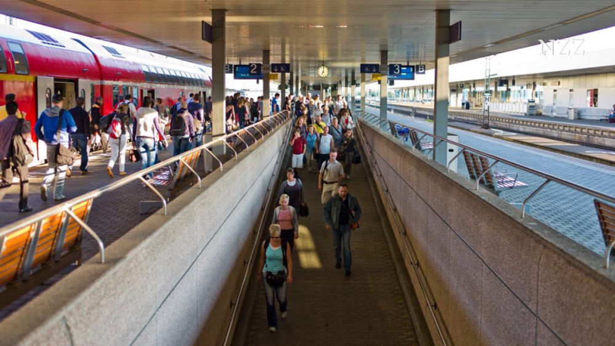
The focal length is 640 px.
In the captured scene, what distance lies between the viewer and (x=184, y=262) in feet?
21.5

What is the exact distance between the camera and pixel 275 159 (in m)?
20.4

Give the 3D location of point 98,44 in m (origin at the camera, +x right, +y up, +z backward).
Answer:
(-9.08, 5.59, -27.75)

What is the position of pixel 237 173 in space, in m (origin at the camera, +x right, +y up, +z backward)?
(-1.17, -0.01, -10.72)

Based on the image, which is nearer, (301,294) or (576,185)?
(576,185)

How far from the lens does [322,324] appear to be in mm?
10695

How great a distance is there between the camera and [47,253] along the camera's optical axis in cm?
509

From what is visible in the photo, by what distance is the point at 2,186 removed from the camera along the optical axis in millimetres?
12953

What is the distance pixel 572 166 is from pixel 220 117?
1068 centimetres

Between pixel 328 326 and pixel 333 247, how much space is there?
145 inches

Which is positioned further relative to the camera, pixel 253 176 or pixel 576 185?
pixel 253 176

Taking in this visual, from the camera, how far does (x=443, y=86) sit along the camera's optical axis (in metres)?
16.5

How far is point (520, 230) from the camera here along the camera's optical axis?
576 centimetres

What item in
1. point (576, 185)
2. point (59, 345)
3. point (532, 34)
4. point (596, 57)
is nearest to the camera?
point (59, 345)

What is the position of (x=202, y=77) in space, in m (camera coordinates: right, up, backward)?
(-7.42, 6.79, -45.16)

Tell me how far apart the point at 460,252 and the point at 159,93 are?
1114 inches

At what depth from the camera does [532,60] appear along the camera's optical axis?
57.7 meters

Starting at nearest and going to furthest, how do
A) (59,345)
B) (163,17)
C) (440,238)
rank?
(59,345) → (440,238) → (163,17)

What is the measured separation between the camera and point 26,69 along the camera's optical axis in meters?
18.1

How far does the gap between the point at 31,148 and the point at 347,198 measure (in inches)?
220

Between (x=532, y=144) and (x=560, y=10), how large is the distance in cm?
1912

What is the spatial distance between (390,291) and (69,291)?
8.62 meters

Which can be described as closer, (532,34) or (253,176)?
(253,176)
